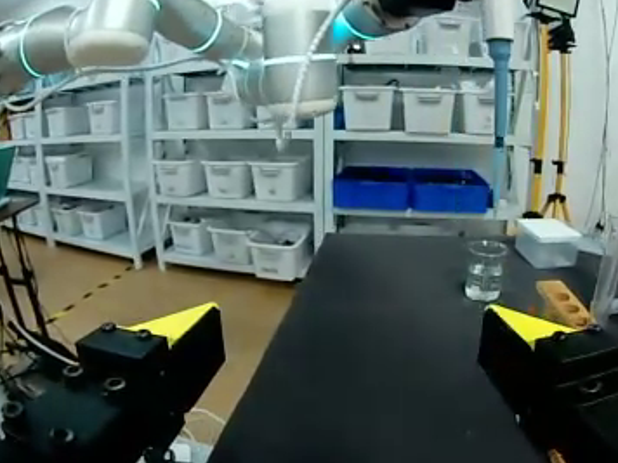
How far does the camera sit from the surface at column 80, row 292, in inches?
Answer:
81.9 inches.
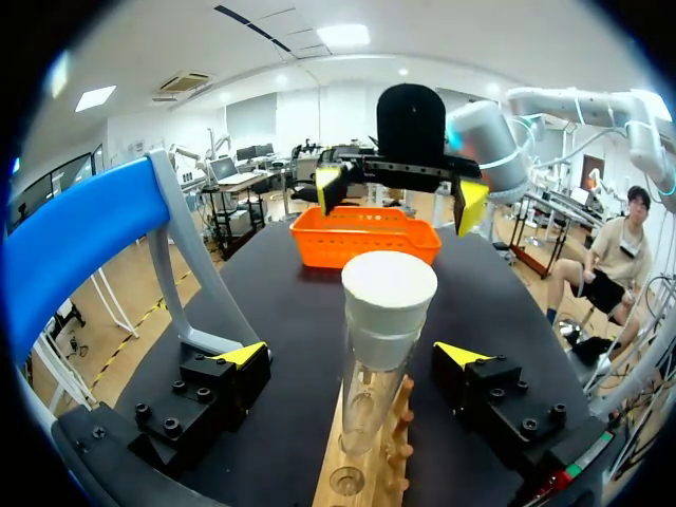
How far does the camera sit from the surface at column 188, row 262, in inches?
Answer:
7.0 inches.
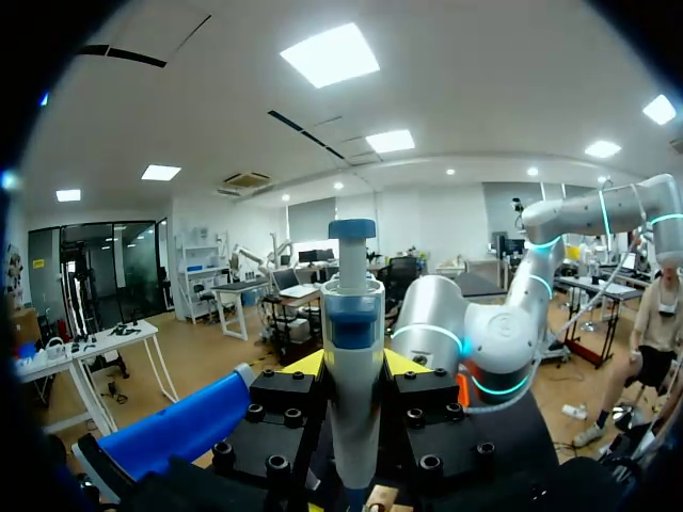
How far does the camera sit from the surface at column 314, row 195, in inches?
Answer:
214.2 inches.
